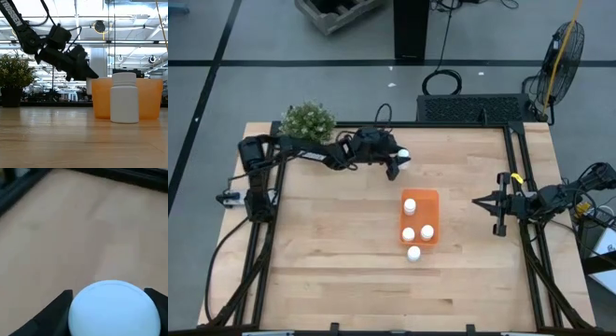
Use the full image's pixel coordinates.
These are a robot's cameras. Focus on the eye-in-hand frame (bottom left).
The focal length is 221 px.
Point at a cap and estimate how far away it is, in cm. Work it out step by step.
Pixel: (76, 326)
Endpoints: (68, 321), (159, 321)
Span in pixels = 159 - 68 = 91 px
Physical span ~ 3.3 cm
Distance = focal length * physical span / span in pixels = 221 * 3.3 / 91 = 8.0 cm
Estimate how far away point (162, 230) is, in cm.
34.5
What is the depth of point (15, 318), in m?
0.21
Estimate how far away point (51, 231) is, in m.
0.31
